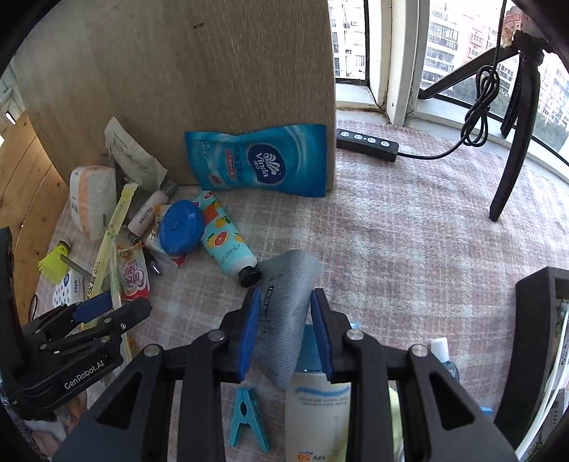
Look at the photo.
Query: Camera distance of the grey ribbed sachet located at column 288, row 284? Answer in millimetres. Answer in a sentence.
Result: I'd estimate 120 millimetres.
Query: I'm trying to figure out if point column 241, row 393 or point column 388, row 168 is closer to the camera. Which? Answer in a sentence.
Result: Point column 241, row 393 is nearer.
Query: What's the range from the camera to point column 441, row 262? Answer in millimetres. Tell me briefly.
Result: Close to 141 millimetres.
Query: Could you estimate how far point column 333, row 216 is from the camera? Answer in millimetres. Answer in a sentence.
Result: I'd estimate 174 millimetres.
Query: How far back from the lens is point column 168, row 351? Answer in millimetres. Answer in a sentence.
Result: Point column 168, row 351 sits about 69 millimetres away.
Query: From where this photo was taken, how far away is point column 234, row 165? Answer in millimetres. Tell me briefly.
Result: Close to 172 millimetres.
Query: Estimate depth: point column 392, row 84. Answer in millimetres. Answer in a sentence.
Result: The camera is 172 millimetres from point column 392, row 84.
